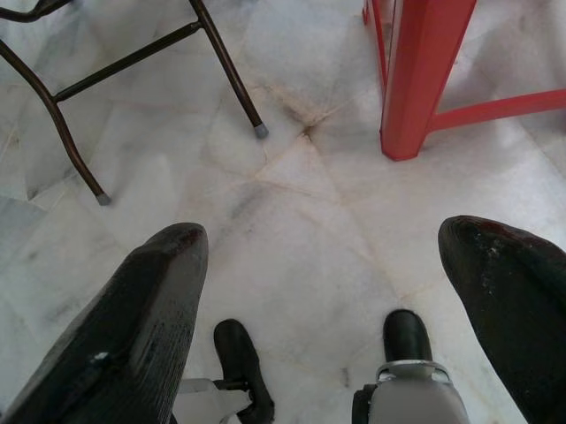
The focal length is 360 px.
Tell me how far into the scene point (x=65, y=190) sits, measured from the camera.
~86.0 centimetres
What margin of depth does point (x=94, y=215) have over point (x=398, y=109)?
~33.5 centimetres
At what distance from the camera does point (x=533, y=53) appear?
~61.0 centimetres
